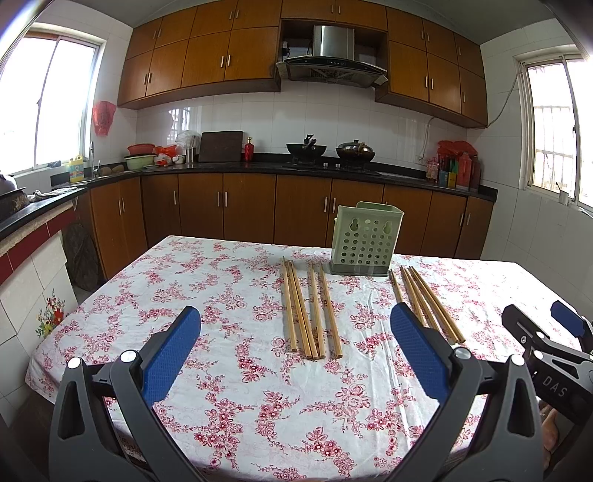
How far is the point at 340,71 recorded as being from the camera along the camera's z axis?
141.2 cm

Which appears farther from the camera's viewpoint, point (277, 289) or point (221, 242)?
point (221, 242)

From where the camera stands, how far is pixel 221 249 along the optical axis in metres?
0.525

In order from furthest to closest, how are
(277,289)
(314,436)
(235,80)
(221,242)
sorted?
(235,80) → (221,242) → (277,289) → (314,436)

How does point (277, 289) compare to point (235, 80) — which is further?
point (235, 80)

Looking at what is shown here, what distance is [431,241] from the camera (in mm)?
1608

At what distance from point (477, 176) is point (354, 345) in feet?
7.215

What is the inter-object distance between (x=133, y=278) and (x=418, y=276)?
0.595 meters

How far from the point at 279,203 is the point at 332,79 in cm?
119.9

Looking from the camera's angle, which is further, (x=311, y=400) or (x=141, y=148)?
(x=141, y=148)

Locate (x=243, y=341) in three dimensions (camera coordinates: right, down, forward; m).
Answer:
(-0.068, 0.129, 0.270)

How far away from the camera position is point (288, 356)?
0.834 ft

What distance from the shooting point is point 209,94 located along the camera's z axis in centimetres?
171.2

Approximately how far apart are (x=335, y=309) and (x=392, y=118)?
2092 millimetres

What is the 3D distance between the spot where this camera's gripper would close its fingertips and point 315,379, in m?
0.152

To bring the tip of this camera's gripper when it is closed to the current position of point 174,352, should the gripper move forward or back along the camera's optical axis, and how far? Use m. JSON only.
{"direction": "back", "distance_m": 0.052}

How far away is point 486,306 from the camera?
0.340 m

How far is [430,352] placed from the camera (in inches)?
2.66

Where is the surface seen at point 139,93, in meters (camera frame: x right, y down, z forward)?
(-1.447, -1.358, 1.406)

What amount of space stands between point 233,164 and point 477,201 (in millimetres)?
2043

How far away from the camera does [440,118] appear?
5.644 ft

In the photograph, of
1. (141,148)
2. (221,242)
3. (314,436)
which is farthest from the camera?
(141,148)

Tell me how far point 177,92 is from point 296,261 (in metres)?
2.007

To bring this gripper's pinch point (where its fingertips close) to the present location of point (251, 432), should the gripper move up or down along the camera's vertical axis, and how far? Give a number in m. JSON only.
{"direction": "down", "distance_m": 0.142}

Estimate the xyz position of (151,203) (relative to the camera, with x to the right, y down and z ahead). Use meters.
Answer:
(-1.164, -0.301, 1.566)

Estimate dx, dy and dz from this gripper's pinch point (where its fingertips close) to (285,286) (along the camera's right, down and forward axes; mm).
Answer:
(-17, 45, 266)

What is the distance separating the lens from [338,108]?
5.876 ft
